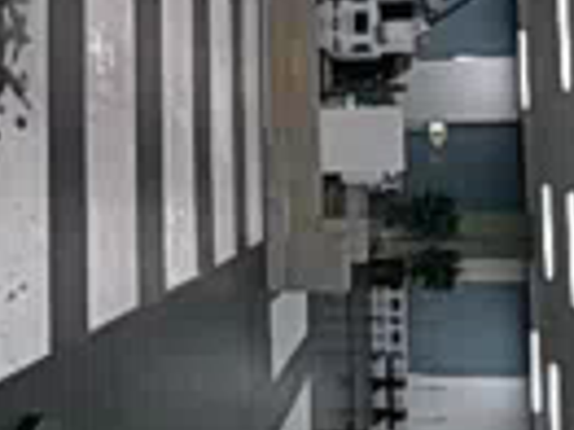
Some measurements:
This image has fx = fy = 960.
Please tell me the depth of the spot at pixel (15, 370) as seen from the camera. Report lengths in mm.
About 2589 millimetres from the camera.
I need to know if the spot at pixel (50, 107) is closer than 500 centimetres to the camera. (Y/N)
Y
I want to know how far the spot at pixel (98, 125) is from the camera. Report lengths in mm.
Depth: 3237 millimetres.
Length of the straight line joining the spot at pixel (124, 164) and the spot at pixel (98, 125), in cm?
Looks like 32.6 centimetres.
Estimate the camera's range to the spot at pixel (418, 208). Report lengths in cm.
Its depth is about 1104.1 centimetres.
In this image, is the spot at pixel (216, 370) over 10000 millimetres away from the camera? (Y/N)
N
